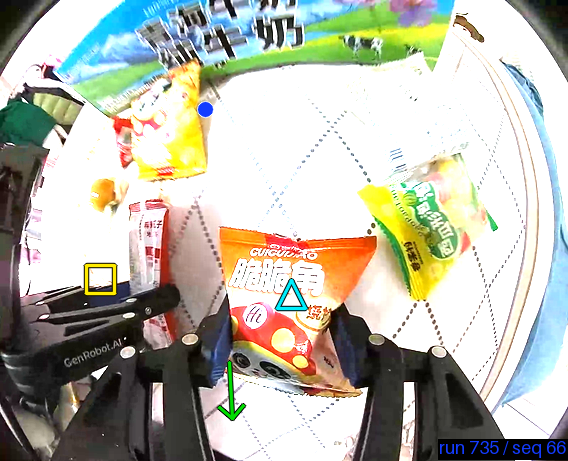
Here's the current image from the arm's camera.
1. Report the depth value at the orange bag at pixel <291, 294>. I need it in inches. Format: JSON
{"result_in": 3.6}
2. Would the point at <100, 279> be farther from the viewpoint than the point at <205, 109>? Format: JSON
{"result": true}
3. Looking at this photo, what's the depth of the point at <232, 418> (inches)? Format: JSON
{"result_in": 5.4}
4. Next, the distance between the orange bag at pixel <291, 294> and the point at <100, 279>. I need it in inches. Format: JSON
{"result_in": 8.1}
